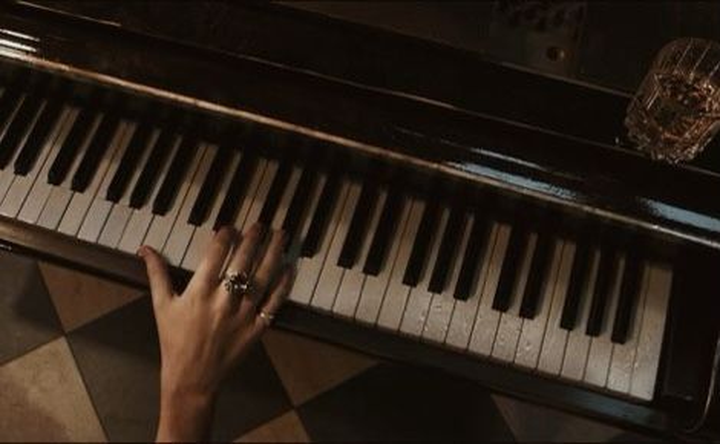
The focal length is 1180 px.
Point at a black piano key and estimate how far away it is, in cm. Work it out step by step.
Position in the image: (627, 299)
Endpoints: (619, 343), (634, 254)
Span in the image = √((634 - 619)² + (343 - 254)²) = 90 px
Real span ≈ 9.4 cm
Depth = focal length × real span / span in the image = 1180 × 9.4 / 90 = 123.2 cm
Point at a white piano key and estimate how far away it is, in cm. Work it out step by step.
Position in the image: (651, 331)
Endpoints: (641, 398), (662, 264)
Span in the image = √((662 - 641)² + (398 - 264)²) = 136 px
Real span ≈ 14.3 cm
Depth = focal length × real span / span in the image = 1180 × 14.3 / 136 = 124.1 cm
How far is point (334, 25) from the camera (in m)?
1.21
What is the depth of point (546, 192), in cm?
114.7
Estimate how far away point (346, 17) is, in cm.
121.3
